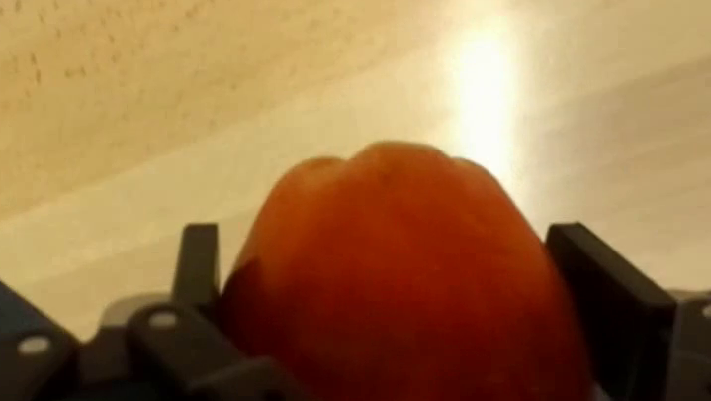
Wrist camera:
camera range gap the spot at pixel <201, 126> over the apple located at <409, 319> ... 6 inches
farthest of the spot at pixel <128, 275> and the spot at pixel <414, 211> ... The spot at pixel <128, 275>
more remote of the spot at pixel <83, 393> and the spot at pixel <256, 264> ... The spot at pixel <256, 264>
